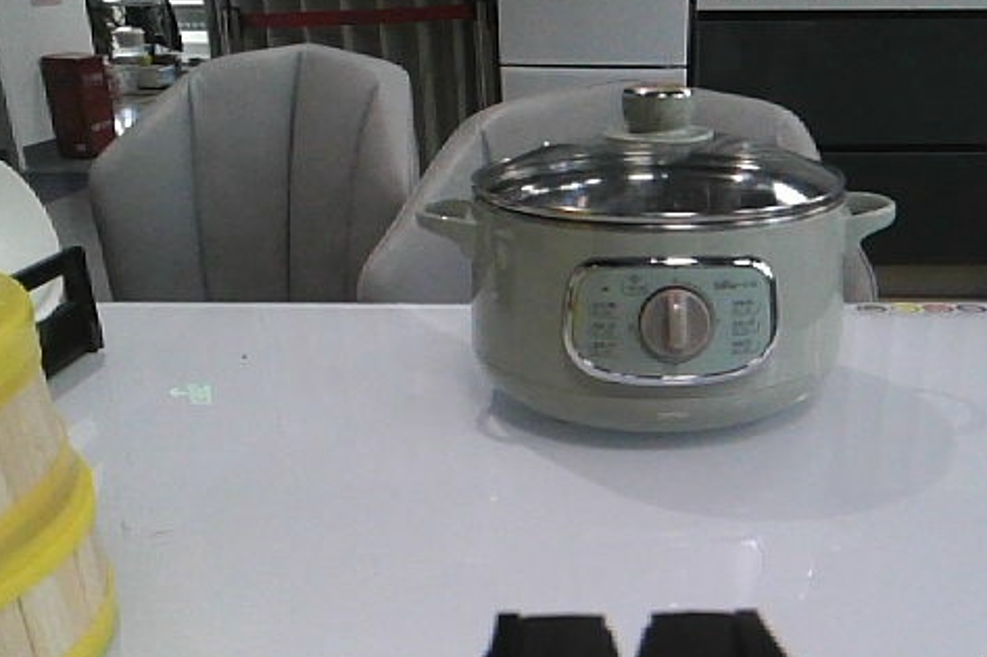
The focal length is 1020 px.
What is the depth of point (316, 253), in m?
1.518
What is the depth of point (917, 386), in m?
0.715
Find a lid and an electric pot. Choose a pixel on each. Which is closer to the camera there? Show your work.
Lid: at (668, 159), depth ≈ 63.6 cm
Electric pot: at (662, 259), depth ≈ 56.0 cm
Compare the depths: 56.0 < 63.6
Closer to the camera: electric pot
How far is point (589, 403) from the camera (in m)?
0.598
